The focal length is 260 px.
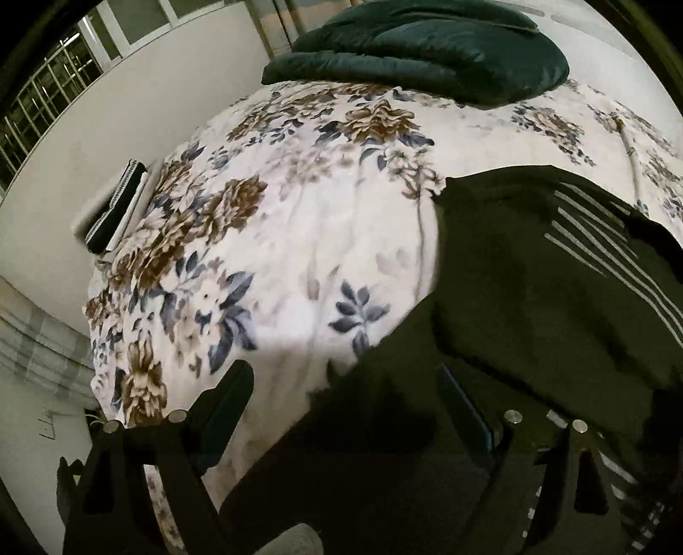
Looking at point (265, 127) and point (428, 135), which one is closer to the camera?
point (428, 135)

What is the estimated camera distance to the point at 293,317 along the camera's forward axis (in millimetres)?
234

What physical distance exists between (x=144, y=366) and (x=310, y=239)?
277 millimetres

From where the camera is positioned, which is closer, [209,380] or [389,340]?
[389,340]

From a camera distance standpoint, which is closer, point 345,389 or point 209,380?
point 345,389

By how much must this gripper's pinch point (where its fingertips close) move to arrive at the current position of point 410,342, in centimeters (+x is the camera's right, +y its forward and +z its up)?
(4.6, 5.3, -0.3)

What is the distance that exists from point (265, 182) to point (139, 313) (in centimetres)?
27.8

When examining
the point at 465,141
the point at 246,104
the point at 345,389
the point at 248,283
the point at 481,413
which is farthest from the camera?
the point at 246,104

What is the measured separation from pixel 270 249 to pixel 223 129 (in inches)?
20.84

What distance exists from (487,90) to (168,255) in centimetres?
62.4

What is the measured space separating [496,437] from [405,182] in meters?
0.289

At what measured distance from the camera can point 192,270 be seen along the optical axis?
302mm

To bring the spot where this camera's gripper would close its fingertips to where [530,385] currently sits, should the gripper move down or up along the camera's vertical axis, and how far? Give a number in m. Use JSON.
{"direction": "down", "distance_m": 0.028}

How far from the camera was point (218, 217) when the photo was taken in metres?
0.342

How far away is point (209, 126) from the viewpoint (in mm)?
602

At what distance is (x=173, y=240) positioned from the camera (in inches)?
13.62

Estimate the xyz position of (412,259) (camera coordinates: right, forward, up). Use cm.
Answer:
(6.0, 23.7, 2.8)

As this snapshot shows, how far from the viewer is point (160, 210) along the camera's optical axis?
42.3cm

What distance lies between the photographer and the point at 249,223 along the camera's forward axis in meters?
0.316

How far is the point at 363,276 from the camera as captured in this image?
0.784 ft

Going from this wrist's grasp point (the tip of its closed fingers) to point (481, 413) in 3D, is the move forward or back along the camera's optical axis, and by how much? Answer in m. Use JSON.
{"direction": "back", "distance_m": 0.057}

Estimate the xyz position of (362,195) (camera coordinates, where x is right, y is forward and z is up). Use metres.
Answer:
(0.018, 0.295, 0.112)

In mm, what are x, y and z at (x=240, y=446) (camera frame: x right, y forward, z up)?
(-93, 185, -136)

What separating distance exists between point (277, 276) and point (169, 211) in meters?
0.342

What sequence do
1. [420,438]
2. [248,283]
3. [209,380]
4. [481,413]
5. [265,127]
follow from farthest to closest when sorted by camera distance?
[265,127] > [248,283] > [209,380] > [420,438] > [481,413]

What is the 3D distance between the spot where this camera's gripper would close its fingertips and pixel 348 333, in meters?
0.086

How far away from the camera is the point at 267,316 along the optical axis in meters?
0.241
